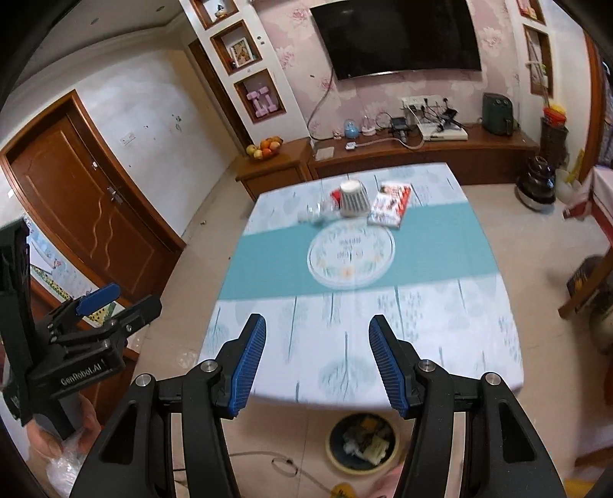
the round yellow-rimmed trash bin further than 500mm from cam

Yep.

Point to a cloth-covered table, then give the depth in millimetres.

(441, 337), 374mm

